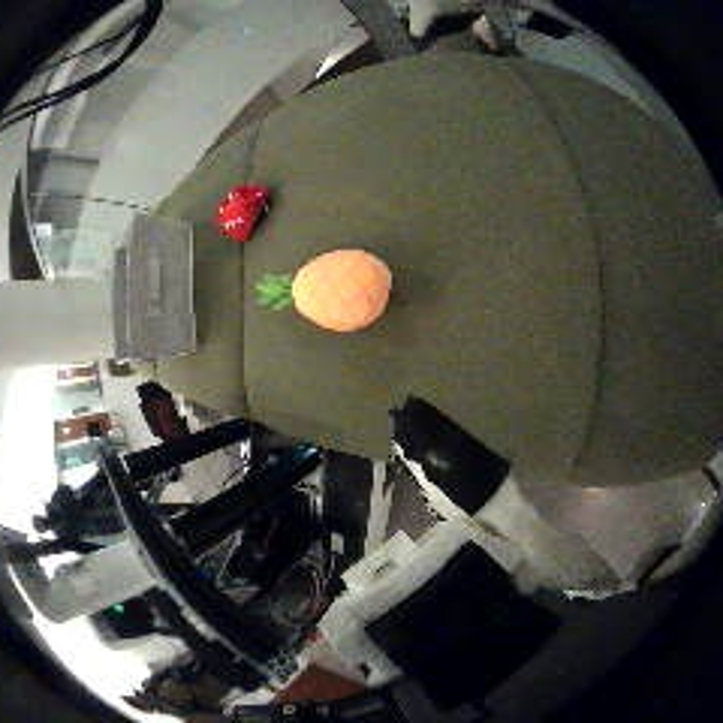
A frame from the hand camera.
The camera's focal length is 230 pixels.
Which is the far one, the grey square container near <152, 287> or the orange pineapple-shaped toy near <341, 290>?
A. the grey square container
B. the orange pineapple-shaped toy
A. the grey square container

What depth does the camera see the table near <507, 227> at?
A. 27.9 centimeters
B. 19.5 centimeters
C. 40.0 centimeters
B. 19.5 centimeters

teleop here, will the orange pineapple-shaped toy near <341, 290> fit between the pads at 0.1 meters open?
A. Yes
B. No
A. Yes

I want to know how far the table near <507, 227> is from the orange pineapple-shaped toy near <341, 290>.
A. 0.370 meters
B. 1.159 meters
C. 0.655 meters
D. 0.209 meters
D. 0.209 meters

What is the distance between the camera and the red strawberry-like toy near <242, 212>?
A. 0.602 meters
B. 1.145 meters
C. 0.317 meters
C. 0.317 meters

